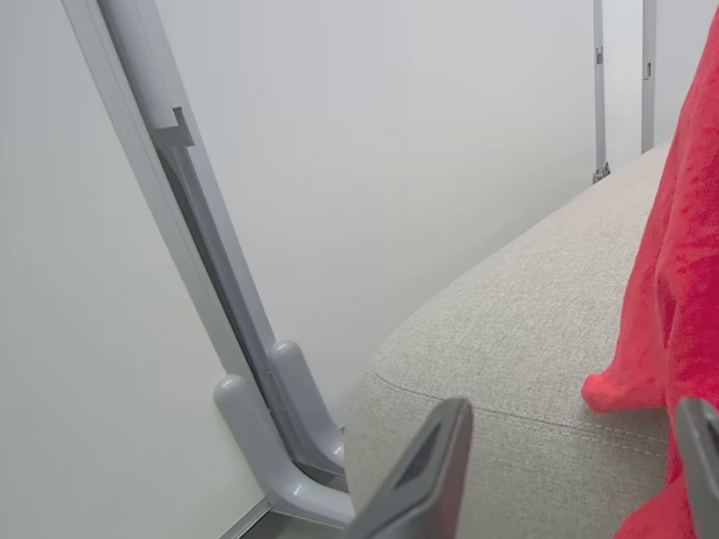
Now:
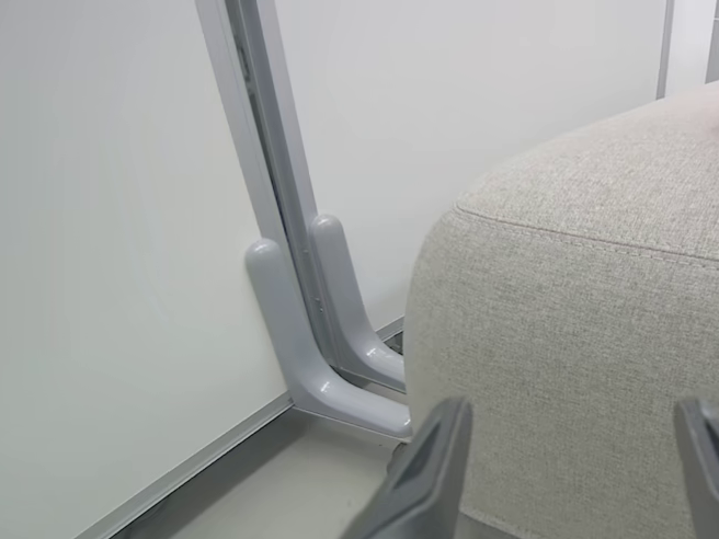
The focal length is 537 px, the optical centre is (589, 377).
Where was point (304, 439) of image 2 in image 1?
[282, 536]
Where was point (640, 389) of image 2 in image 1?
[516, 523]
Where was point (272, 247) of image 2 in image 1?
[237, 380]
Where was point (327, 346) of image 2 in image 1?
[296, 447]
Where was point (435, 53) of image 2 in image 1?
[369, 178]
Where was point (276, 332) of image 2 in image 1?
[249, 450]
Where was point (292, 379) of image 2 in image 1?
[267, 487]
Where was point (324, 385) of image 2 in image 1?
[297, 489]
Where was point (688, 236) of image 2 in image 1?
[539, 403]
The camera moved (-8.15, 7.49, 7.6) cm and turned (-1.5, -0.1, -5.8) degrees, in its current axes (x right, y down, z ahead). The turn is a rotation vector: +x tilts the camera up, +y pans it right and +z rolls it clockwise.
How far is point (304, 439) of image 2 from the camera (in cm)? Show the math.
In image 1: (282, 536)
Lens distortion: small
Without the rotation = (282, 536) rotated by (1.5, 0.1, 5.8) degrees = (272, 489)
Shift in y = 489 − 439 = 50 px
Pixels from centre = 489 − 377 = 112 px
Depth = (focal length × move down − pixels from centre × move ahead) ÷ shift = (537 × 7.49 − 112 × 7.6) ÷ 50 = (4022.13 − 851.2) ÷ 50 = 3170.93 ÷ 50 = 63.4 cm
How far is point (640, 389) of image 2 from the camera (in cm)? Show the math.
In image 1: (516, 523)
Lens distortion: small
Without the rotation = (516, 523) rotated by (1.5, 0.1, 5.8) degrees = (504, 500)
Shift in x = 504 − 640 = -136 px
Pixels from centre = 504 − 589 = -85 px
Depth = (focal length × move right − pixels from centre × move ahead) ÷ shift = (537 × (-8.15) − (-85) × 7.6) ÷ (-136) = (-4376.55 − (-646)) ÷ (-136) = -3730.55 ÷ (-136) = 27.4 cm
